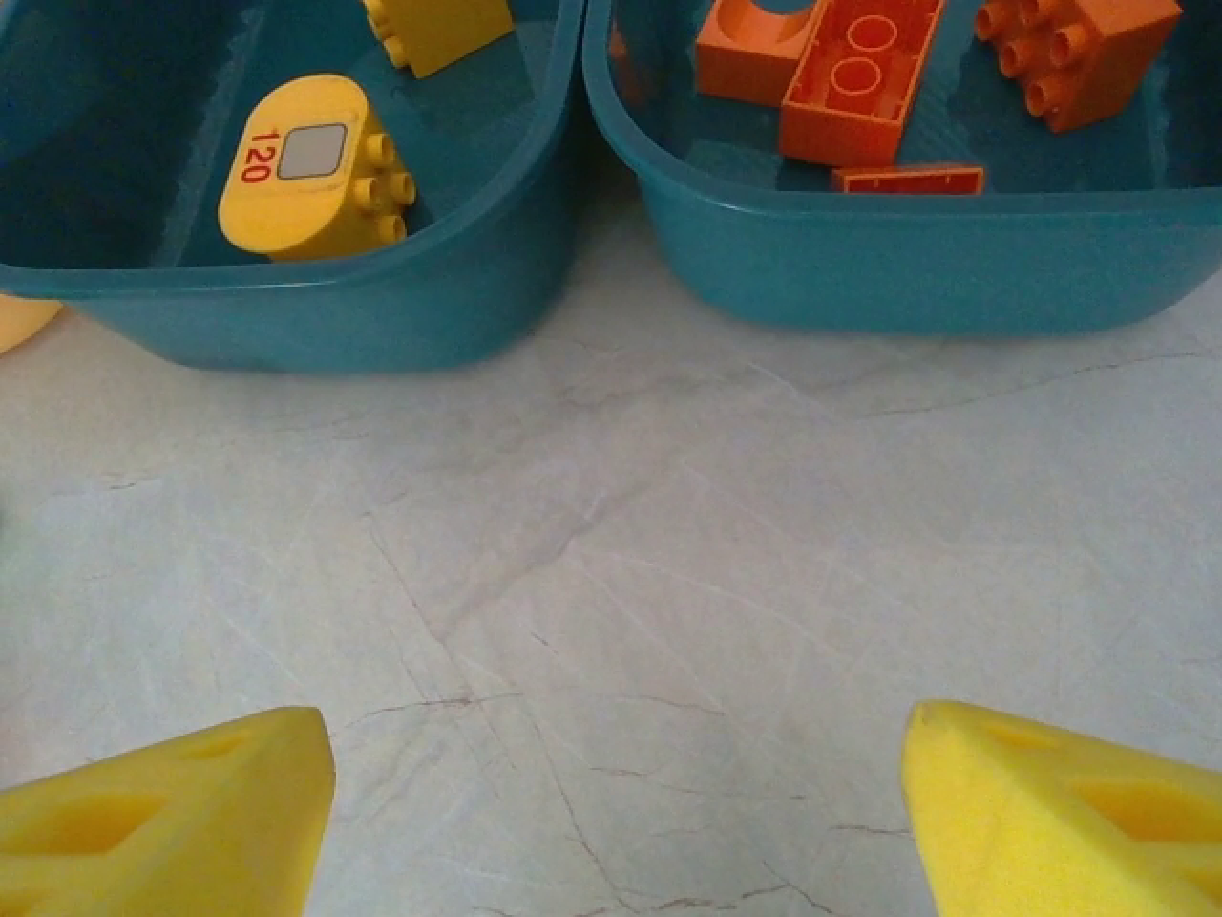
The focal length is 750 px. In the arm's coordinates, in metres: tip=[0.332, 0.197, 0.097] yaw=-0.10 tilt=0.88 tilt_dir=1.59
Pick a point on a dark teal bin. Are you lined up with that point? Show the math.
Dark teal bin: at (128, 100)
Spot straight below the gripper: (667, 764)
Offset right in the image ≈ -0.159 m
Offset up in the image ≈ 0.196 m
Image right, in the arm's axes = (cos(yaw), sin(yaw)) = (cos(-0.10), sin(-0.10)) = (0.995, -0.100)
Image up, in the arm's axes = (-sin(yaw), cos(yaw)) = (0.100, 0.995)
Move = offset right × image right + offset up × image up = -0.159 × (0.995, -0.100) + 0.196 × (0.100, 0.995) = (-0.139, 0.211) m
Goal = tip + move = (0.332, 0.197) + (-0.139, 0.211) = (0.193, 0.408) m
Distance to move = √((-0.139)² + 0.211²) = 0.253 m
Lined up (within 0.02 m)? 0.253 ≥ 0.02, so no
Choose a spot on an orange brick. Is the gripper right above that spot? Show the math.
Orange brick: at (749, 46)
Spot straight below the gripper: (667, 764)
Offset right in the image ≈ 0.034 m
Offset up in the image ≈ 0.191 m
Image right, in the arm's axes = (cos(yaw), sin(yaw)) = (cos(-0.10), sin(-0.10)) = (0.995, -0.100)
Image up, in the arm's axes = (-sin(yaw), cos(yaw)) = (0.100, 0.995)
Move = offset right × image right + offset up × image up = 0.034 × (0.995, -0.100) + 0.191 × (0.100, 0.995) = (0.053, 0.187) m
Goal = tip + move = (0.332, 0.197) + (0.053, 0.187) = (0.385, 0.384) m
Distance to move = √(0.053² + 0.187²) = 0.194 m
Lined up (within 0.02 m)? 0.194 ≥ 0.02, so no
